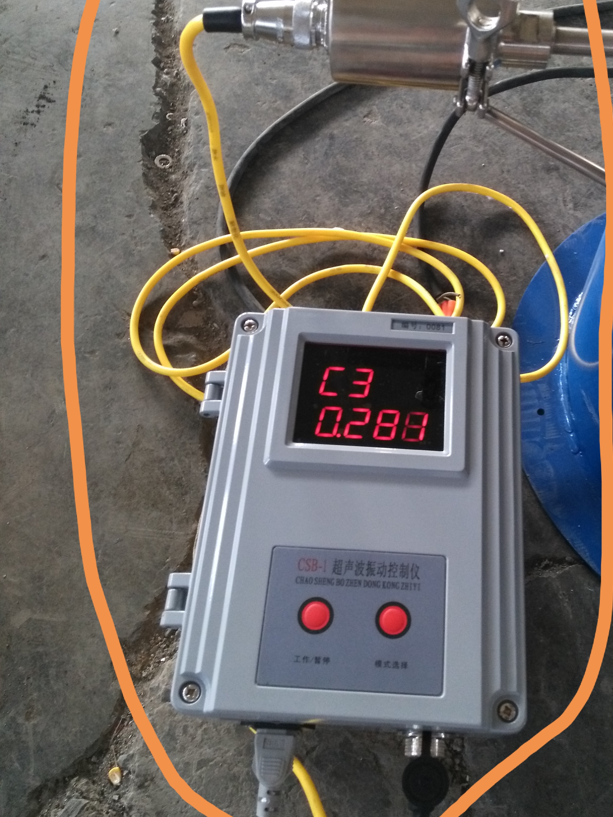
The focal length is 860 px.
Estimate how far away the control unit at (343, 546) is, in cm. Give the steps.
Opposite edges: (343, 310), (343, 724)
Physical span ≈ 30.2 cm
Span in the image = 724 − 310 = 414 px
Distance = focal length × physical span ÷ span in the image = 860 × 30.2 ÷ 414 = 62.7 cm
